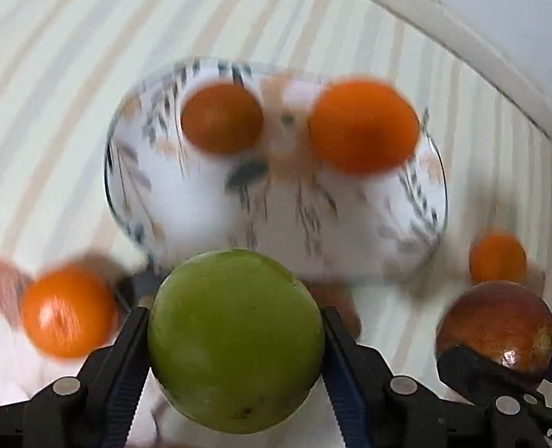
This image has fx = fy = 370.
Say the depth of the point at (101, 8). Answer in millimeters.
265 millimeters
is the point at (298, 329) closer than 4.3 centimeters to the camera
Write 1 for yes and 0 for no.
0
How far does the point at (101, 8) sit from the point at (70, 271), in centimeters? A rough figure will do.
24 centimeters
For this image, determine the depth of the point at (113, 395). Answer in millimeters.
74 millimeters
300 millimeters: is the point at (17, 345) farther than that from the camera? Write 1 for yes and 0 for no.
0
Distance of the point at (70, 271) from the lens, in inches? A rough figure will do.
8 inches
